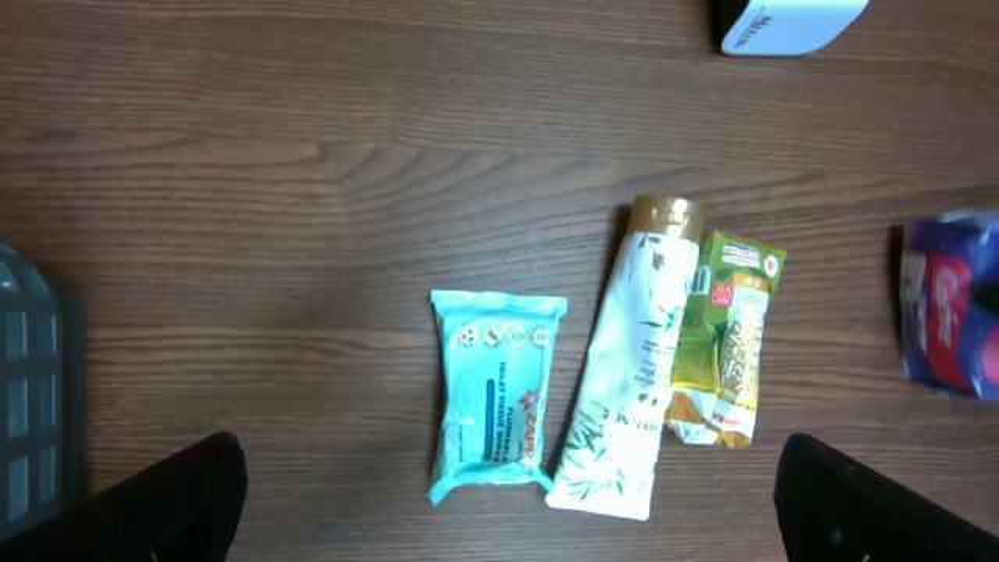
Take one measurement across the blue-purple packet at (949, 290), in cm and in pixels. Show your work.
Real size ≈ 12.2 cm
Edge pixels: (949, 214), (949, 389)
Size in the image = 389 − 214 = 175 px
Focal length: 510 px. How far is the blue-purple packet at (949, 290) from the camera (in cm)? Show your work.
Depth = focal length × real size ÷ size in the image = 510 × 12.2 ÷ 175 = 35.6 cm
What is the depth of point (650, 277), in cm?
31.5
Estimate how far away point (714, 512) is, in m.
0.354
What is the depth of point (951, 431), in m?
0.387
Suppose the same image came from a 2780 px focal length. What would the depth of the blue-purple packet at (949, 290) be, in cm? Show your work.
Depth = focal length × real size ÷ size in the image = 2780 × 12.2 ÷ 175 = 193.8 cm
